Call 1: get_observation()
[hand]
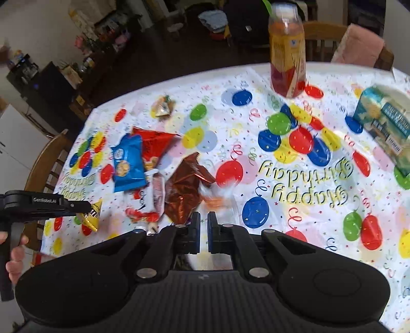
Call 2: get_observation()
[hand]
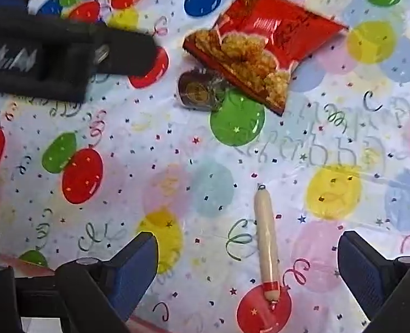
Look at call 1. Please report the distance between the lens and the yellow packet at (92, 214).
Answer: Roughly 26.2 centimetres
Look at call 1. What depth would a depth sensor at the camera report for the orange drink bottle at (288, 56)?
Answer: Roughly 25.8 centimetres
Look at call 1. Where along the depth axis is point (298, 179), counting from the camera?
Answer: Roughly 26.0 centimetres
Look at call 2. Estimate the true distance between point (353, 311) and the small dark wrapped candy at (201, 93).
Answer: Roughly 20.0 centimetres
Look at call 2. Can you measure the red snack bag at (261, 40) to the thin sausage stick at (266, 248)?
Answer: Roughly 15.3 centimetres
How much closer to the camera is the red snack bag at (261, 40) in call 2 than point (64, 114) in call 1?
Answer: 147.2 centimetres
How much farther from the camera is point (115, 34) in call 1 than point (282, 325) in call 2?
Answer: 231.6 centimetres
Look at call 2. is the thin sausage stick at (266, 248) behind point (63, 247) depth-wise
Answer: No
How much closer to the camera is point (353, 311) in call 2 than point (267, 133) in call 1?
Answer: 5.2 centimetres
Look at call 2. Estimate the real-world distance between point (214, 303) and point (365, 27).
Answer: Roughly 26.7 centimetres
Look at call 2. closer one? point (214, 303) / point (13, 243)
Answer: Point (214, 303)
